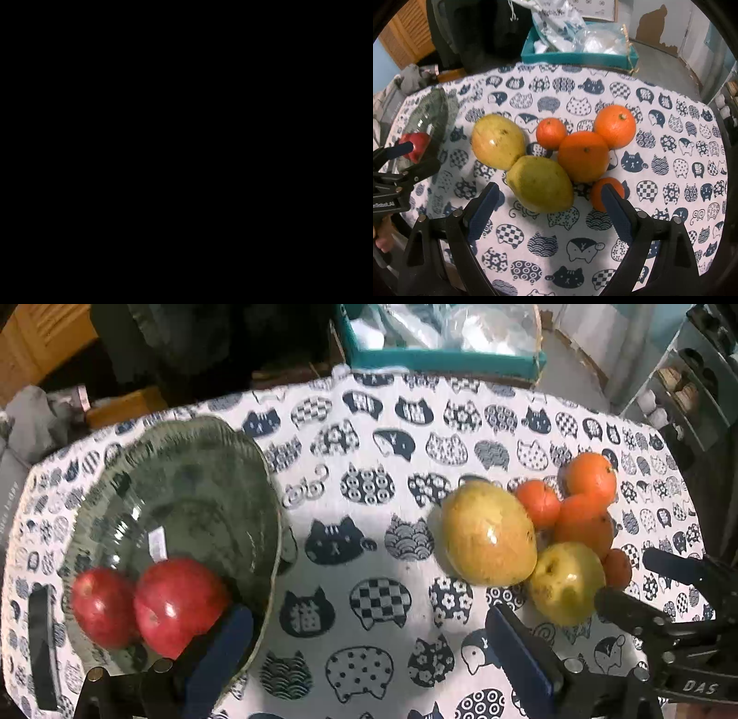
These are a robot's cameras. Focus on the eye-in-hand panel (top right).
Is the camera more than 41 cm away from pixel (x=575, y=93)?
Options: No | Yes
Answer:
No
closer to camera: pixel (x=473, y=48) or pixel (x=552, y=237)?
Options: pixel (x=473, y=48) | pixel (x=552, y=237)
Answer:
pixel (x=552, y=237)
If I'm looking through this camera, how far away is pixel (x=666, y=97)?
Options: 19.8 cm | 42.4 cm
Answer:
19.8 cm
